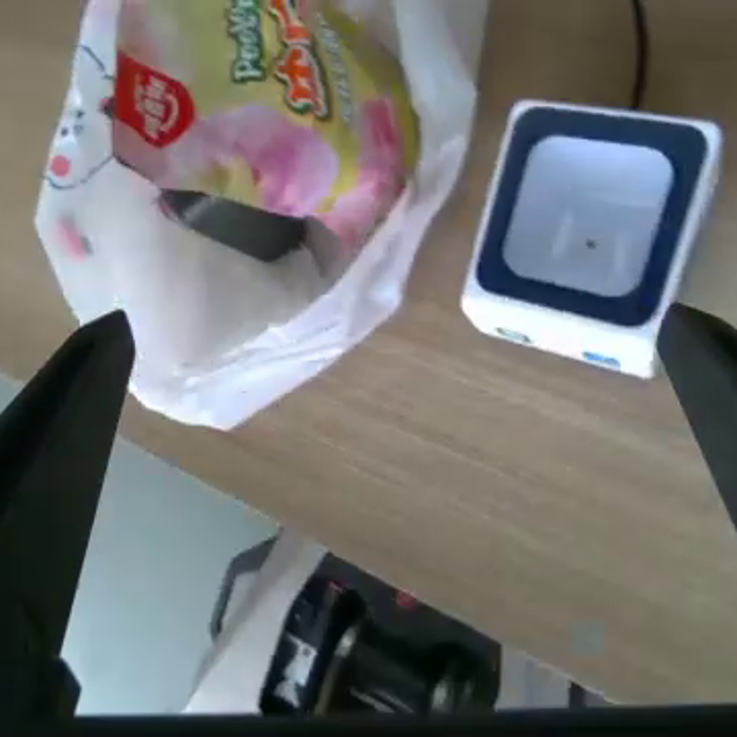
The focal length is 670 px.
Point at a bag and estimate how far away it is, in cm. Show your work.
Position in the image: (248, 310)
Edges: (37, 214), (435, 214)
Size in pixels = 435 - 37 = 398 px
Real size ≈ 22.6 cm
Depth = focal length × real size / size in pixels = 670 × 22.6 / 398 = 38.0 cm
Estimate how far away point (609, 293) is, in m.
0.293
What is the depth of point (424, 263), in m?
0.392
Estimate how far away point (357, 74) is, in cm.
33.0
